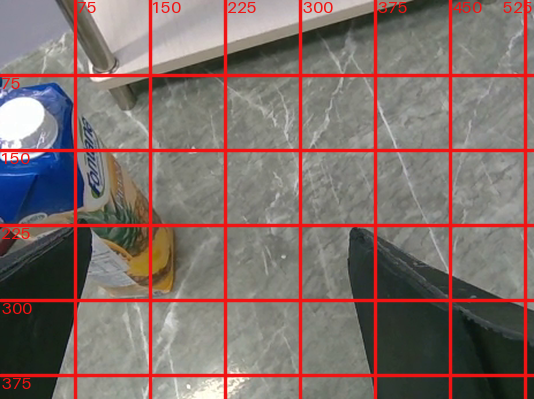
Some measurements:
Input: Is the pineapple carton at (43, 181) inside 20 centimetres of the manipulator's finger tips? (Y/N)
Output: Y
